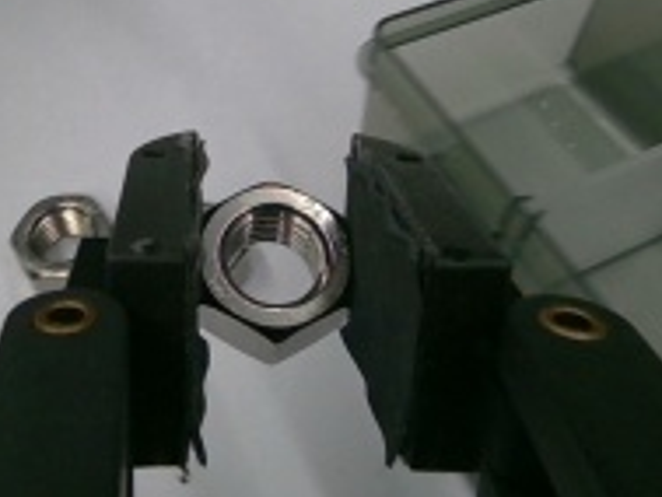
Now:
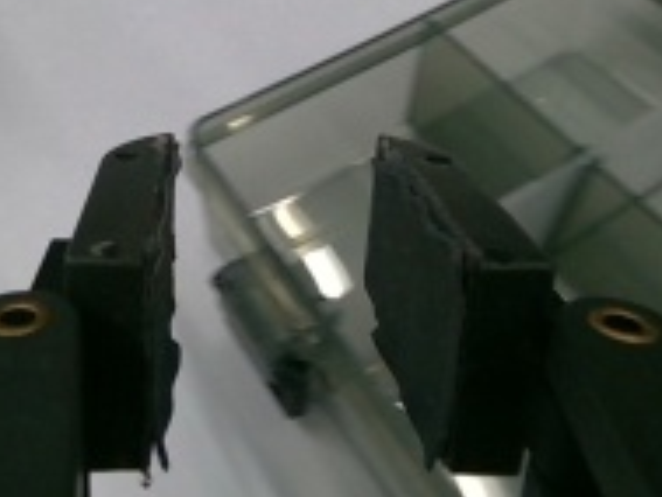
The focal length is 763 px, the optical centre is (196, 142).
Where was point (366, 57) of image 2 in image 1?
out of view
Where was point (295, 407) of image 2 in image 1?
hidden
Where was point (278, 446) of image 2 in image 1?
hidden
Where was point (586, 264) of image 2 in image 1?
out of view
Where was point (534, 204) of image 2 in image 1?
out of view
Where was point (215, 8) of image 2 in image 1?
out of view
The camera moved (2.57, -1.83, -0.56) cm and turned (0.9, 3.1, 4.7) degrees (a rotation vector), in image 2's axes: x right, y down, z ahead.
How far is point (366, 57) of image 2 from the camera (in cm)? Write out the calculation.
Match in image 1: out of view, so can't triangulate
Depth ≈ 17.2 cm
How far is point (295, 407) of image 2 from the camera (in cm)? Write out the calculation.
Match in image 1: hidden, so can't triangulate
Depth ≈ 15.2 cm
